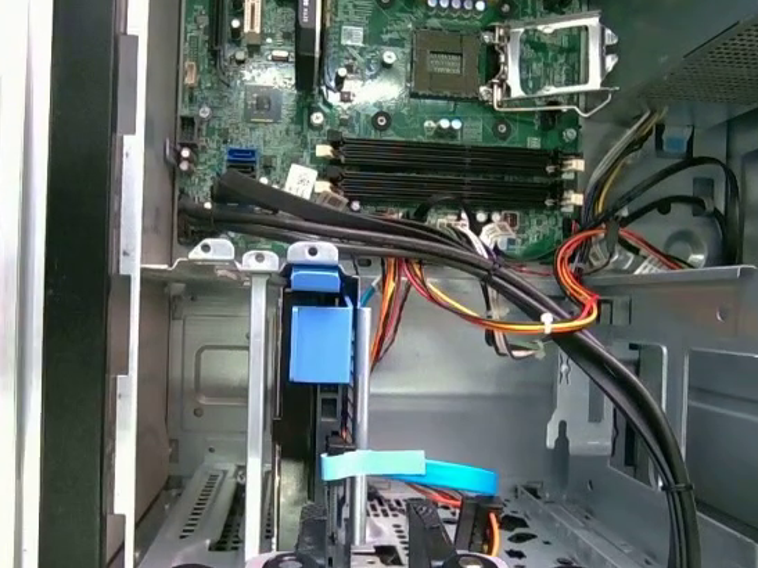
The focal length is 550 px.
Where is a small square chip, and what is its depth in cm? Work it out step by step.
Position in the image: (262, 100)
Edge pixels: (262, 86), (262, 122)
Size in the image = 122 - 86 = 36 px
Real size ~ 2.2 cm
Depth = focal length * real size / size in the image = 550 * 2.2 / 36 = 33.6 cm
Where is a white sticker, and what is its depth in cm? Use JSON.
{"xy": [302, 178], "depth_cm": 25.8}
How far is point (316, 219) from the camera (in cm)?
26.0
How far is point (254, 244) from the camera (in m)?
0.33
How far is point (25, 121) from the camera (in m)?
0.33
